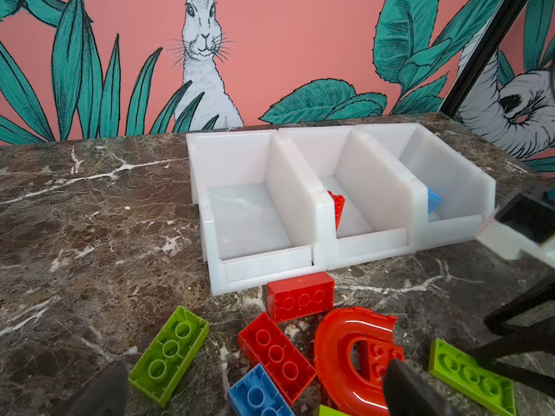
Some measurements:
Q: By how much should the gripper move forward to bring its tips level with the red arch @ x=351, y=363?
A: 10 centimetres along the approach axis.
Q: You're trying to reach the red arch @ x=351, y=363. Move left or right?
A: For the red arch @ x=351, y=363, it's right.
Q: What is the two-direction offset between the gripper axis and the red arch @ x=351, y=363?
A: Move 9 centimetres right and 12 centimetres down.
